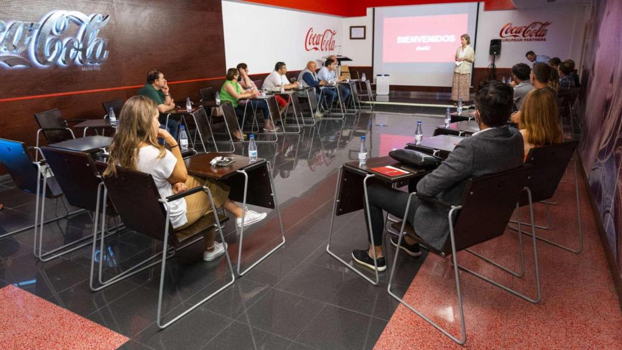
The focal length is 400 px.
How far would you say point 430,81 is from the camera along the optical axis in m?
11.7

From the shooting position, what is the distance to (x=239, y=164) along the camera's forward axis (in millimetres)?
2871

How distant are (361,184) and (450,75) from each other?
9665 millimetres

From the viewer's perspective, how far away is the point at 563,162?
2.77m

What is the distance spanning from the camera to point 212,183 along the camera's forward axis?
2.95 m

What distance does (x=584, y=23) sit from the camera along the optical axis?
31.9ft

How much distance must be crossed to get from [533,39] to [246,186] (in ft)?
34.4

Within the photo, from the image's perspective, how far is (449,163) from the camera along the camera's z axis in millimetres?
2117

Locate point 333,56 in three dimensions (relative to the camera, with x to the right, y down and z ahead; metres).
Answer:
(0.55, -2.97, 9.98)

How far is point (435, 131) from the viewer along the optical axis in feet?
13.7

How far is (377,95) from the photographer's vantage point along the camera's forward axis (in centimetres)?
1169

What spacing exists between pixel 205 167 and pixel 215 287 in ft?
2.73

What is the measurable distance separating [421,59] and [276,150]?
7.23 meters

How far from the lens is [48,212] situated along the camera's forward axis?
3994mm

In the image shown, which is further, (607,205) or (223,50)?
(223,50)

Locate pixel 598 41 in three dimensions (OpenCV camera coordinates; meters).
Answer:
(4.54, -2.11, 6.29)

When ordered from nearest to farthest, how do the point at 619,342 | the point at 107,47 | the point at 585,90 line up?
the point at 619,342 → the point at 107,47 → the point at 585,90

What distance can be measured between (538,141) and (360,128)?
5.10 meters

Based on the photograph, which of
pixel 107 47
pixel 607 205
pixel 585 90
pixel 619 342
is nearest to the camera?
pixel 619 342

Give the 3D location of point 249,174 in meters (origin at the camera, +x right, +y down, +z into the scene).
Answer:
(-0.48, -0.01, 3.14)

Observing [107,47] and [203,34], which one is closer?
[107,47]

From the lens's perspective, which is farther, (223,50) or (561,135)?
(223,50)

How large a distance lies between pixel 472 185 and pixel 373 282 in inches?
42.1
